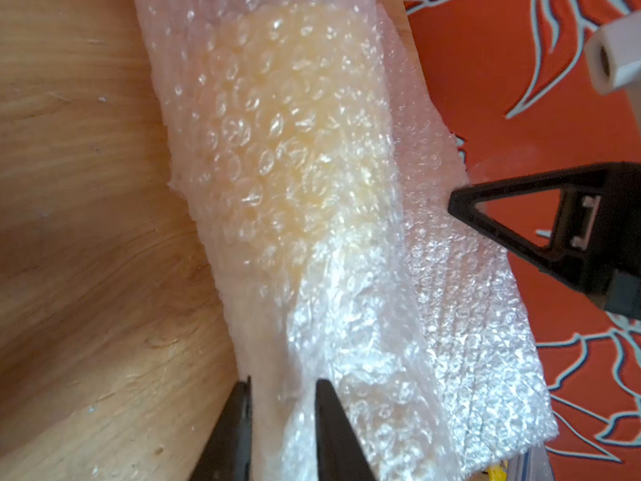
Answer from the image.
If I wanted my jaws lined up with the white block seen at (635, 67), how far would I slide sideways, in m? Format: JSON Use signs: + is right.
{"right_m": 0.186}
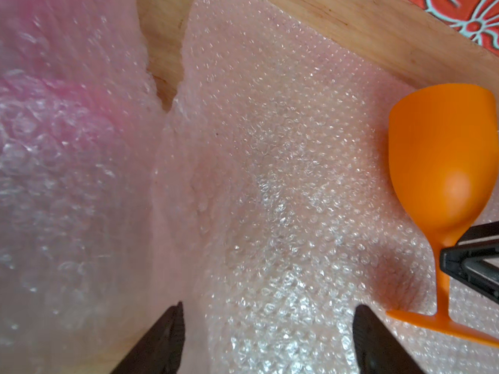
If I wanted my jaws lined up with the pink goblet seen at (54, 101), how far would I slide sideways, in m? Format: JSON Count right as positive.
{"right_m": -0.085}
